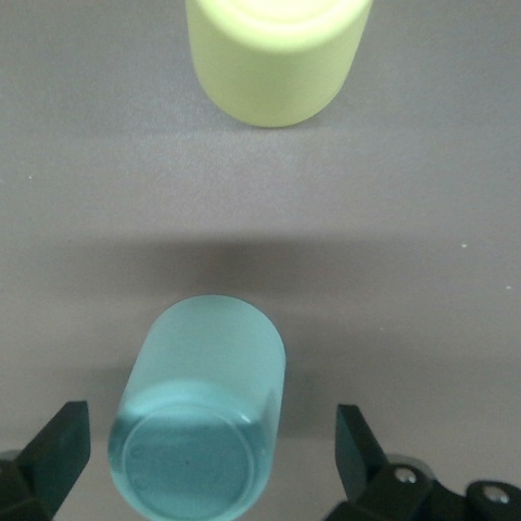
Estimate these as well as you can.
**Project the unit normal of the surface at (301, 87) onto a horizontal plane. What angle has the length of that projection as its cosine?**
6°

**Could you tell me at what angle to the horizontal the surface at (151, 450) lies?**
2°

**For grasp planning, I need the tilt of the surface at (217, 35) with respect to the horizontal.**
83°

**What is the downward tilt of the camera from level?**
82°

